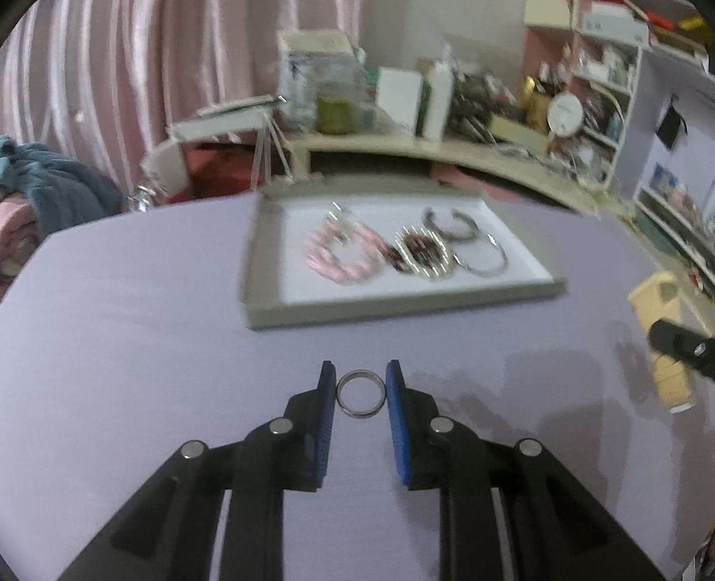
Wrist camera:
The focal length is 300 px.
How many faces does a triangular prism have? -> Five faces
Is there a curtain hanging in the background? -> Yes, there is
If you measured straight from the shallow grey tray located at x=387, y=312 to the lilac tabletop located at x=124, y=350 with a ruler, what would you get, in centimetres? Format: JSON -> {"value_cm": 21.8}
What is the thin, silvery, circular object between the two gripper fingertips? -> It is a plain metal ring.
Of the two, the cluttered cream shelf located at x=458, y=154 and the shallow grey tray located at x=387, y=312, which is closest to the camera? Format: JSON -> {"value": "shallow grey tray"}
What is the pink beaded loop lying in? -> A shallow grey tray
